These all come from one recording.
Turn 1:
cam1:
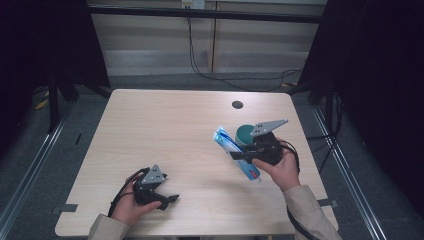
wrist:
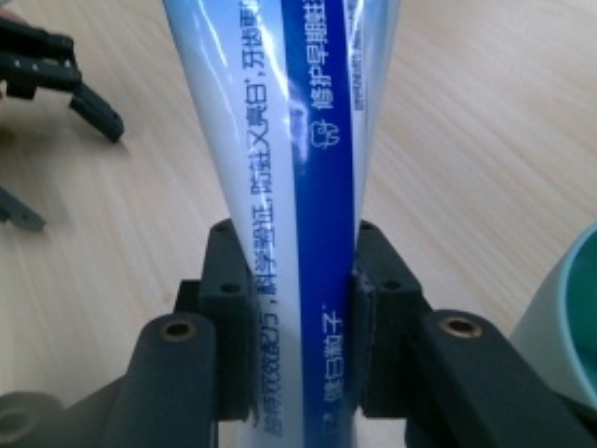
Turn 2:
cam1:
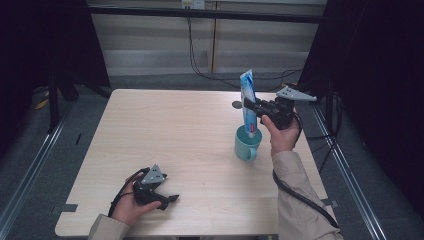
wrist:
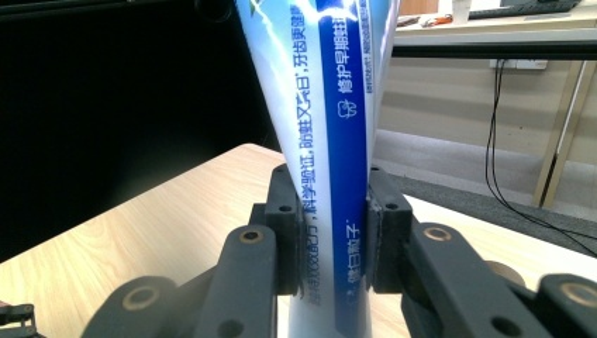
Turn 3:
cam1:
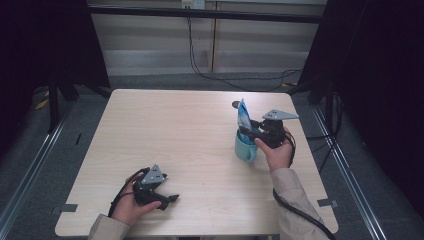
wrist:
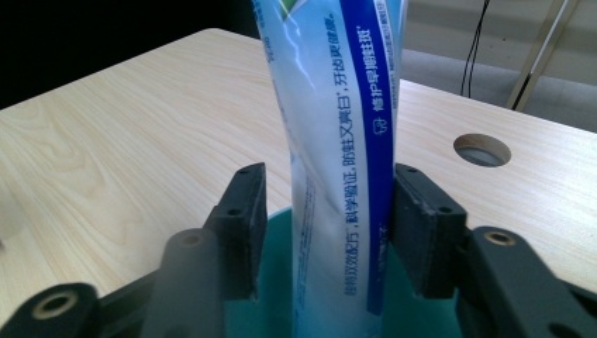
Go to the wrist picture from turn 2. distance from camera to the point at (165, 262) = 16.3 inches
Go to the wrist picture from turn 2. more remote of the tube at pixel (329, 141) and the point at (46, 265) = the point at (46, 265)
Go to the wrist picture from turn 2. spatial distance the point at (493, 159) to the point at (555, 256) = 46.8 inches
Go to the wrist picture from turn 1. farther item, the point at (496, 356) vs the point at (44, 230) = the point at (44, 230)
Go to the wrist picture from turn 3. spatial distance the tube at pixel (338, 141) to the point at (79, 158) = 14.4 inches
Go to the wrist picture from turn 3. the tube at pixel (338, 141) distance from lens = 3.0 inches
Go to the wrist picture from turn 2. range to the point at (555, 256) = 12.9 inches
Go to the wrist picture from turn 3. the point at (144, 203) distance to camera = 11.0 inches
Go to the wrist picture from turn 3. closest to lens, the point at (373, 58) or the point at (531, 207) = the point at (373, 58)
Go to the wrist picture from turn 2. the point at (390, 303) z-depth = 12.2 inches
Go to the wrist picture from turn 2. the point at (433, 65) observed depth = 51.9 inches
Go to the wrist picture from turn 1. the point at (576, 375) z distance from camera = 3.8 inches
